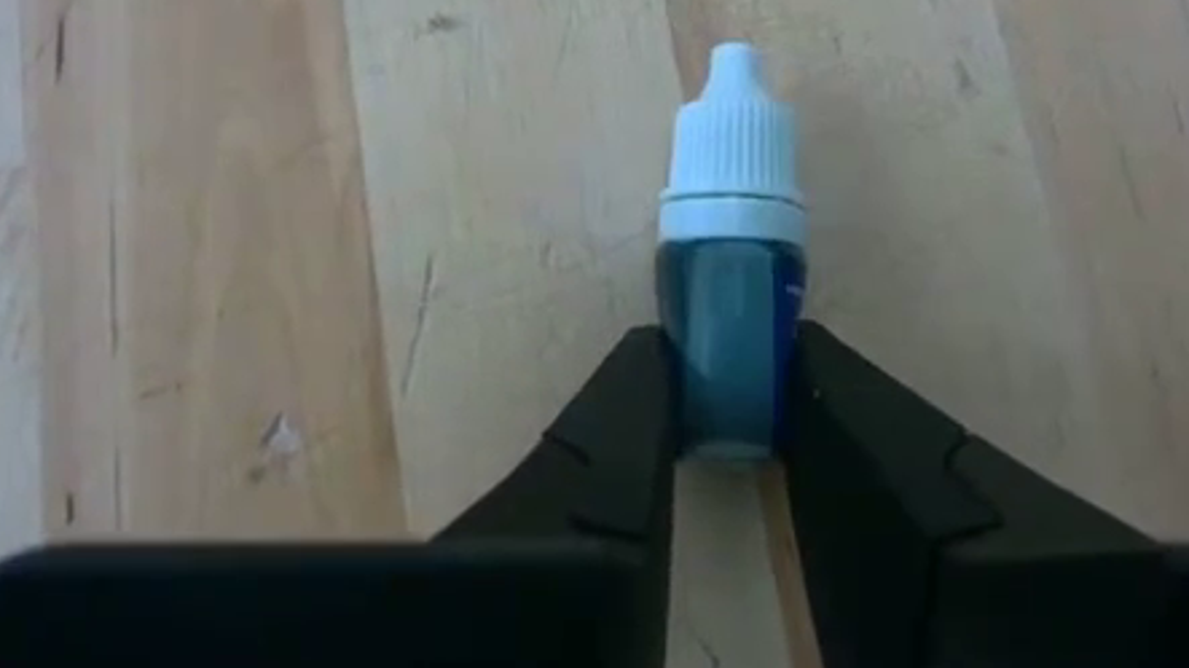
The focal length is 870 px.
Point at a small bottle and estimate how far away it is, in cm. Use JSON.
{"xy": [731, 226], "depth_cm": 9.4}
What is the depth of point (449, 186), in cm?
11.1
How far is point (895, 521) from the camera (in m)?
0.066
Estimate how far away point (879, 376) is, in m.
0.089
